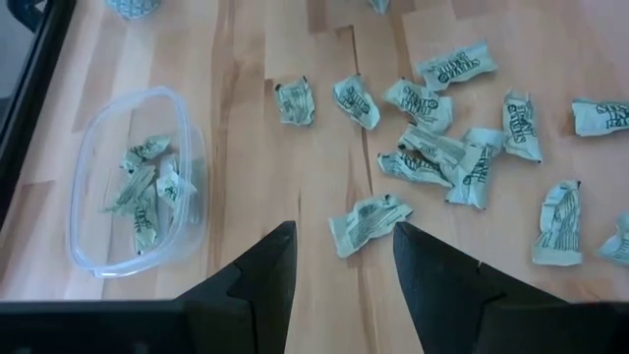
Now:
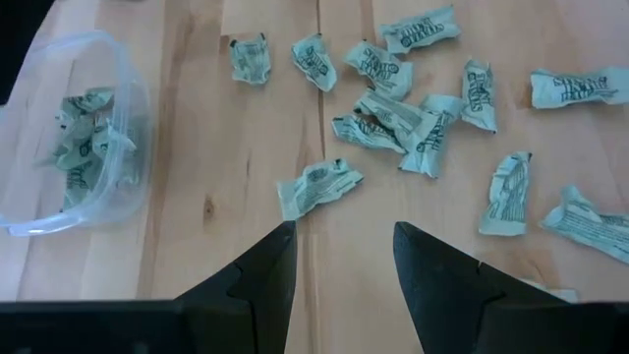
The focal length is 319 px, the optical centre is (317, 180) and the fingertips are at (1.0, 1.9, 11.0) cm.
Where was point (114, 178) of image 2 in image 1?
[183, 220]
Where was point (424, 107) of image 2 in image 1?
[466, 140]
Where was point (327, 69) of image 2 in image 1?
[369, 107]
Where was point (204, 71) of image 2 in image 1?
[251, 113]
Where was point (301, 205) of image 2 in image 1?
[354, 240]
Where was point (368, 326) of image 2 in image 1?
out of view
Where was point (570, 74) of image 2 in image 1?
[613, 100]
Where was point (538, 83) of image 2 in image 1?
[580, 111]
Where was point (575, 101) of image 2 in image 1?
[621, 128]
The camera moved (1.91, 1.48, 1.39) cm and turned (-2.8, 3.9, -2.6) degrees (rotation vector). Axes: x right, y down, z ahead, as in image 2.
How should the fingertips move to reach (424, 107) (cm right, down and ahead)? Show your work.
Match in image 1: (466, 140)
Lens distortion: small
Without the rotation = (466, 140) rotated by (2.8, -3.9, 2.6) degrees = (443, 132)
Shift in y = 132 - 107 = 25 px
Pixels from centre = 132 - 180 = -48 px
Depth = (focal length × move down - pixels from centre × move ahead) / shift = (319 × 1.48 - (-48) × 1.39) / 25 = (472.12 - (-66.72)) / 25 = 538.84 / 25 = 21.6 cm
Right of the camera = (x - centre x) × depth / focal length = (424 - 317) × 21.6 / 319 = 7.2 cm
Down from the camera = (y - centre y) × depth / focal length = (107 - 180) × 21.6 / 319 = -4.9 cm
From the fingertips = (right, down, depth) - fingertips = (7.2, -4.9, 21.6) - (1.0, 1.9, 11.0) = (6.2, -6.8, 10.6) cm
If I closed now, would that point be between the fingertips? no
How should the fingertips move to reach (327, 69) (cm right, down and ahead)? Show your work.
Match in image 1: (369, 107)
Lens distortion: small
Without the rotation = (369, 107) rotated by (2.8, -3.9, 2.6) degrees = (351, 93)
Shift in x = 351 - 327 = 24 px
Pixels from centre = 351 - 317 = 34 px
Depth = (focal length × move right - pixels from centre × move ahead) / shift = (319 × 1.91 - 34 × 1.39) / 24 = (609.29 - 47.26) / 24 = 562.03 / 24 = 23.4 cm
Right of the camera = (x - centre x) × depth / focal length = (327 - 317) × 23.4 / 319 = 0.7 cm
Down from the camera = (y - centre y) × depth / focal length = (69 - 180) × 23.4 / 319 = -8.1 cm
From the fingertips = (right, down, depth) - fingertips = (0.7, -8.1, 23.4) - (1.0, 1.9, 11.0) = (-0.3, -10.0, 12.4) cm
If I closed now, would that point be between the fingertips? no
